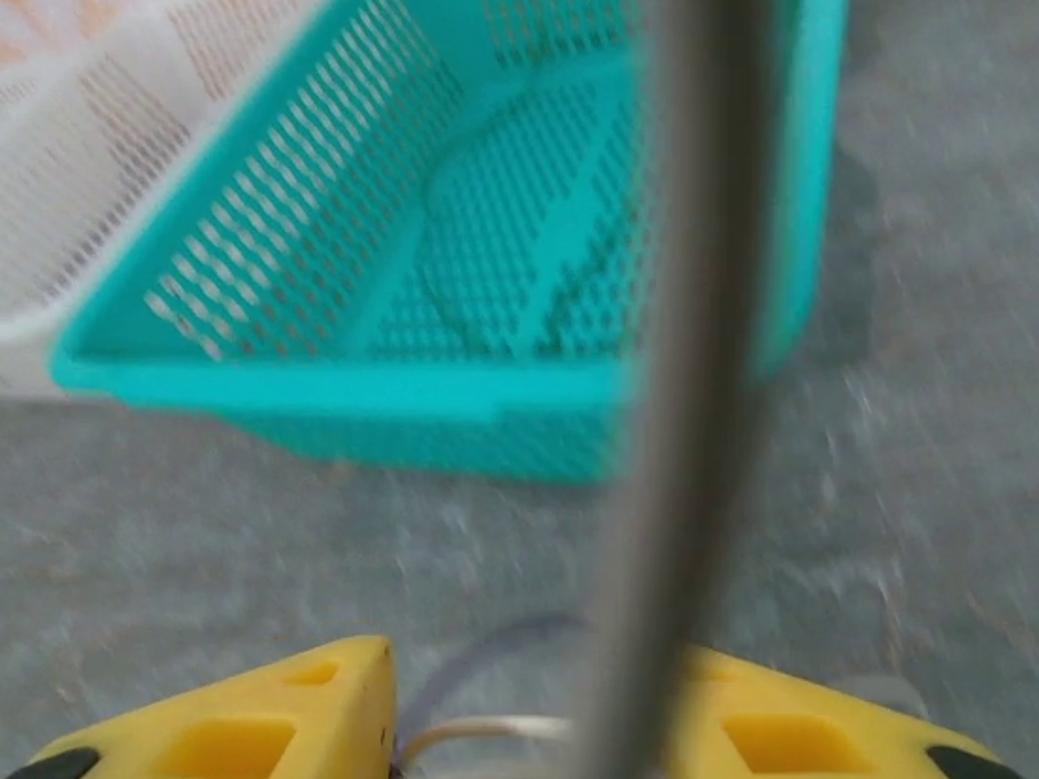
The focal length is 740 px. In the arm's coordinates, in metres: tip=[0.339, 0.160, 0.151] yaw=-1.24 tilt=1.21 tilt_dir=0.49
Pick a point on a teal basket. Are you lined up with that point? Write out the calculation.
Teal basket: at (395, 270)
Going straight down, the gripper lands: below the picture
Gap right in the picture ≈ -0.113 m
Gap up in the picture ≈ 0.271 m
Picture right, in the arm's axes = (cos(yaw), sin(yaw)) = (cos(-1.24), sin(-1.24)) = (0.325, -0.946)
Picture up, in the arm's axes = (-sin(yaw), cos(yaw)) = (0.946, 0.325)
Move = gap right × picture right + gap up × picture up = -0.113 × (0.325, -0.946) + 0.271 × (0.946, 0.325) = (0.220, 0.195) m
Goal = tip + move = (0.339, 0.160) + (0.220, 0.195) = (0.559, 0.355) m
Length of the move = √(0.220² + 0.195²) = 0.294 m
Lined up (within 0.02 m)? 0.294 ≥ 0.02, so no
